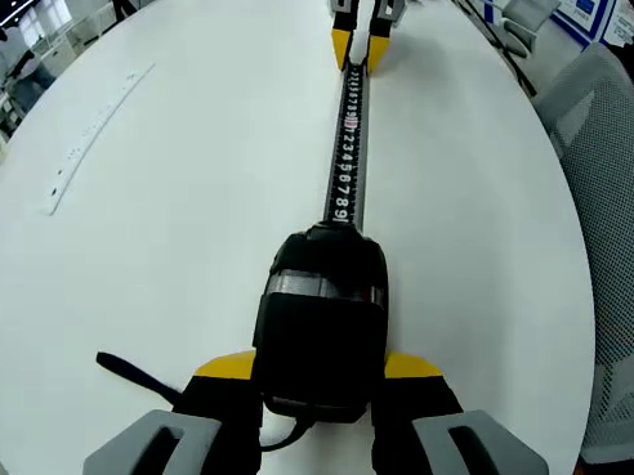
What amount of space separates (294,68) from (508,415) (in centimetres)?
41.0

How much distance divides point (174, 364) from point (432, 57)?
45.6 centimetres

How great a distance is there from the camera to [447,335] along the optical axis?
0.161m

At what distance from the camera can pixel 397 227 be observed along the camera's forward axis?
0.638ft

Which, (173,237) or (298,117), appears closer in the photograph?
(173,237)

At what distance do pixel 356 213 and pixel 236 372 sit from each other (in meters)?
0.137

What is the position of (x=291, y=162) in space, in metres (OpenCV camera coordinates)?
(-0.021, -0.063, 0.222)

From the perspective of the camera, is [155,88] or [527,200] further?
[155,88]

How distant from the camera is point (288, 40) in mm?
329

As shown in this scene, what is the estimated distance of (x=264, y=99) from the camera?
262 millimetres

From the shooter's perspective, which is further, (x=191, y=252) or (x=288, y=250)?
(x=191, y=252)

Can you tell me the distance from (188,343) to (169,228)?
0.095 m

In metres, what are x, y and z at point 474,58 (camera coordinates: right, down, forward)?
(0.244, -0.277, 0.302)

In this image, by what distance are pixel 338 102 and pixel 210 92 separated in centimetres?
15.8

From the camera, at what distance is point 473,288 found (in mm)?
172

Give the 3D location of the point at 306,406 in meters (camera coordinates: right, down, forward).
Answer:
(-0.004, 0.057, 0.079)

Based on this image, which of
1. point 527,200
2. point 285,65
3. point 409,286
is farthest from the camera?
point 285,65

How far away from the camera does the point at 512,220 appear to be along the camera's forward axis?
191 mm

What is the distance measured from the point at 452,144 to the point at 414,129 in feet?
0.133

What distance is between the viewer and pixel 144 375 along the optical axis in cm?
15.1

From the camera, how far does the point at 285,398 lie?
0.079 m

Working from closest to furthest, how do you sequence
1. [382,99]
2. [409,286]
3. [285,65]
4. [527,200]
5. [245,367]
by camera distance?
[245,367] → [409,286] → [527,200] → [382,99] → [285,65]

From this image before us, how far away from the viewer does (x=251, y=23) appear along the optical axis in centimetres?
37.8
